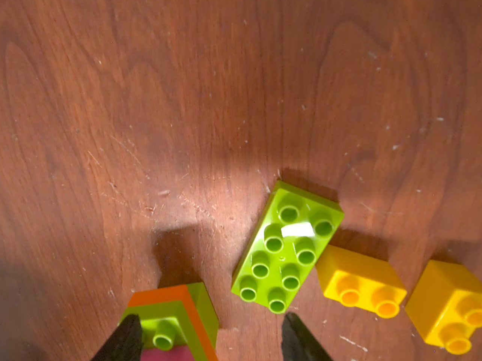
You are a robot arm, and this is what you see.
To point my fingers straight at the loose lime green brick at pixel x=288, y=246, up or down in my image?
(a) down (b) up
Answer:
(b) up
Along the line the hand is pointing, how far ahead of the fingertips does the half-built carrot at pixel x=172, y=308 lie?
(a) 4 cm (b) 2 cm
Answer:
(b) 2 cm
I need to know whether the yellow brick at pixel x=362, y=281 is less than 4 cm from the hand's fingertips.
(a) No (b) Yes
Answer:
(a) No
For this frame, decide whether the end effector is aligned with the half-built carrot at pixel x=172, y=308 to within 1 cm.
(a) No (b) Yes
Answer:
(a) No
how much further does the gripper need to advance to be level with the loose lime green brick at pixel x=288, y=246
(a) 5 cm (b) 3 cm
Answer:
(b) 3 cm
